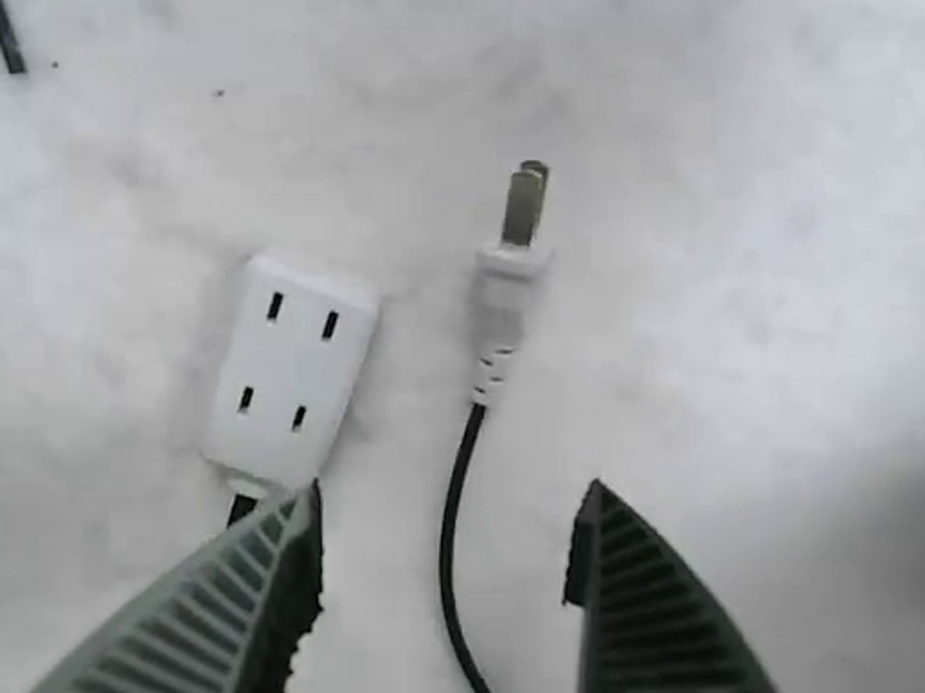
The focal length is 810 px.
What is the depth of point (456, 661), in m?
0.211
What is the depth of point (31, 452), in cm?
20.3
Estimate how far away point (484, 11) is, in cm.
17.1
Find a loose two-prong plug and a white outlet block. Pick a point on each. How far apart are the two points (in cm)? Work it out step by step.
Loose two-prong plug: pixel (513, 261), depth: about 18.4 cm
White outlet block: pixel (294, 368), depth: about 17.6 cm
Difference across the image: about 5.5 cm
Depth difference = 18.4 - 17.6 = 0.8 cm
Total distance = sqrt(difference across the image^2 + depth difference^2) = sqrt(5.5^2 + 0.8^2) = 5.6 cm
